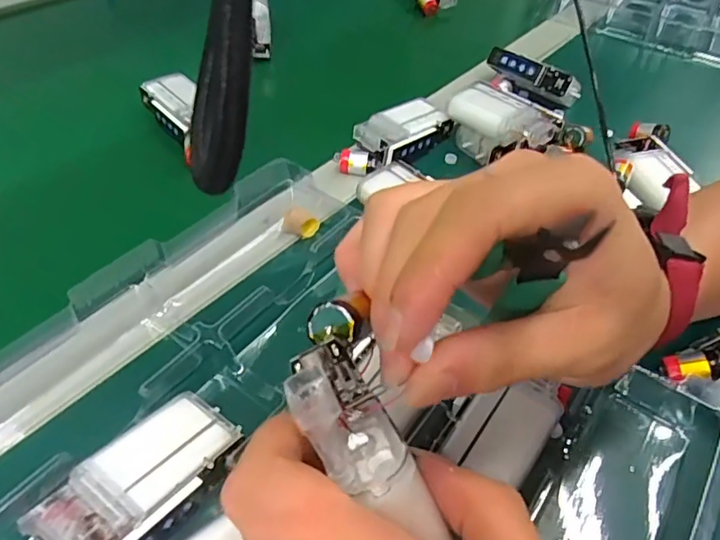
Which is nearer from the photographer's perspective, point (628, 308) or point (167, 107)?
point (628, 308)

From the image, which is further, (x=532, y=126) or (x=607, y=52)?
(x=607, y=52)

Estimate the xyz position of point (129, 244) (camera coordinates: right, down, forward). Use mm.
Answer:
(-318, -35, 772)

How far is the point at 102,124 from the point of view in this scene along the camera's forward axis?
70.7 centimetres

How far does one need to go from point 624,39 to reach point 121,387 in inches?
22.07

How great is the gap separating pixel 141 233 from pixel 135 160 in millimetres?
102

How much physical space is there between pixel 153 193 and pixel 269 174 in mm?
458

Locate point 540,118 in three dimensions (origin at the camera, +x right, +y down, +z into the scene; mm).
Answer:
(127, -107, 378)

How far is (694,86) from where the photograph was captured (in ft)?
1.725

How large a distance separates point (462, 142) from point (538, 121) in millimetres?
60

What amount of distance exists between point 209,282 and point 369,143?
0.153 metres

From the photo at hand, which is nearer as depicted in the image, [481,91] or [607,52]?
[481,91]

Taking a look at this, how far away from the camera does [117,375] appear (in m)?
0.293

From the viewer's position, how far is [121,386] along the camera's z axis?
292 mm

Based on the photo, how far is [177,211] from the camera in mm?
775

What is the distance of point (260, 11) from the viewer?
0.516 m

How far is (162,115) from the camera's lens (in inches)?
16.81

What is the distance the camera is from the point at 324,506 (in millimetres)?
129

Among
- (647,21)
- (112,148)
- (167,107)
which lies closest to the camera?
(167,107)

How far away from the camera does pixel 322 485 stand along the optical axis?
0.135 m

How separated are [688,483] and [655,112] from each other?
1.390 ft

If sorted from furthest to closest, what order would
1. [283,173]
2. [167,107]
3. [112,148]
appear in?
[112,148] > [167,107] > [283,173]

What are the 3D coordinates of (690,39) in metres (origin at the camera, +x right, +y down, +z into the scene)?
(0.328, -0.228, 0.524)
